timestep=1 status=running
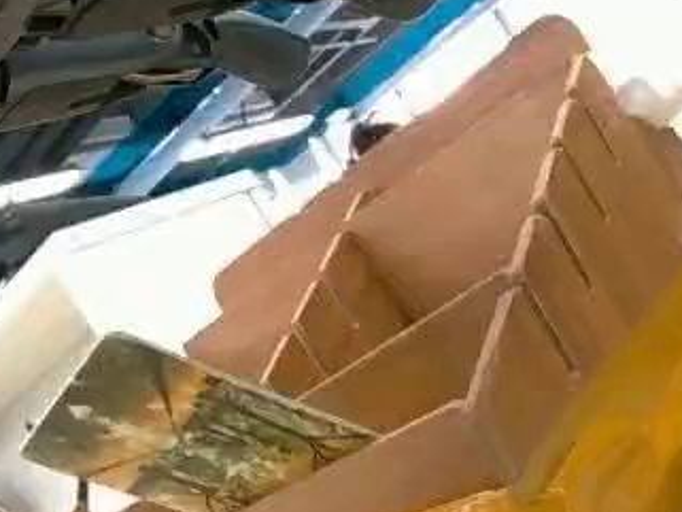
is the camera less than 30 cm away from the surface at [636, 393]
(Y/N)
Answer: Y.
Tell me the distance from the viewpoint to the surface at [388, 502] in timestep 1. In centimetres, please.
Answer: Roughly 16.6 cm.
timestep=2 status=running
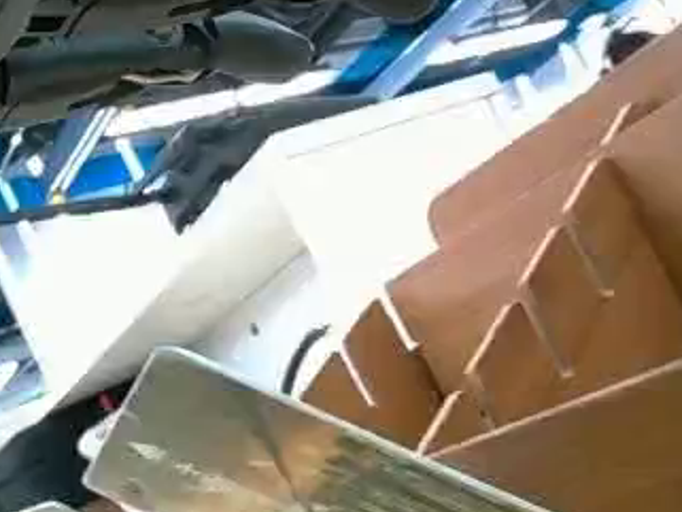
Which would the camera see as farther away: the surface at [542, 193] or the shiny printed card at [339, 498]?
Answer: The surface at [542, 193].
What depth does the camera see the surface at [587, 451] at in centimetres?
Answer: Roughly 12.5 cm.
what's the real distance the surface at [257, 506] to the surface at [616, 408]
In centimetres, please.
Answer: Roughly 4.9 cm.
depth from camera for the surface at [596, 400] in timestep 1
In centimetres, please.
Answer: Roughly 17.1 cm.
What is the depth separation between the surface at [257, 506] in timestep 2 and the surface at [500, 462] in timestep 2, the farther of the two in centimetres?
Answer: Roughly 2.9 cm.
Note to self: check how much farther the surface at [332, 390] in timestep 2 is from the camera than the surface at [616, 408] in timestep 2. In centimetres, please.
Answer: Roughly 15.1 cm.
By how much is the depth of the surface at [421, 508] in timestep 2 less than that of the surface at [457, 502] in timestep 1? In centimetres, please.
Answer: 6.3 cm.
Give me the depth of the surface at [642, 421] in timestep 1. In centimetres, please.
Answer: Roughly 18.1 cm.
